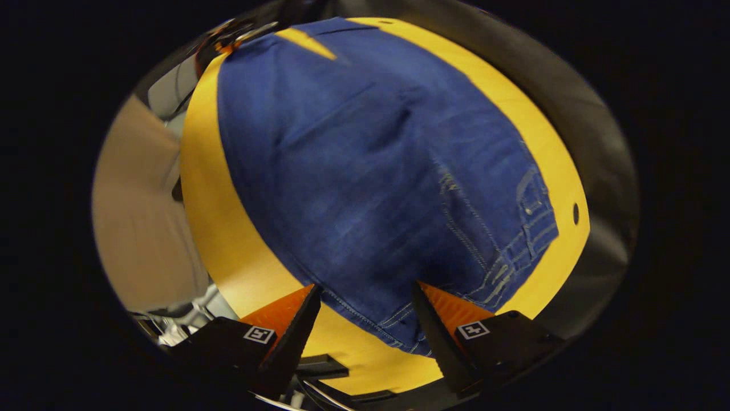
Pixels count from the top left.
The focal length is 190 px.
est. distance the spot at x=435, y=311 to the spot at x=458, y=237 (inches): 3.5
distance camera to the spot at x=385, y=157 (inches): 6.3
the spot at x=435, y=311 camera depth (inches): 3.7
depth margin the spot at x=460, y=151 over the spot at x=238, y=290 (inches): 1.5
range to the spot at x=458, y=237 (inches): 6.2
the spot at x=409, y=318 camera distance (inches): 5.5
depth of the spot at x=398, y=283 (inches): 5.8
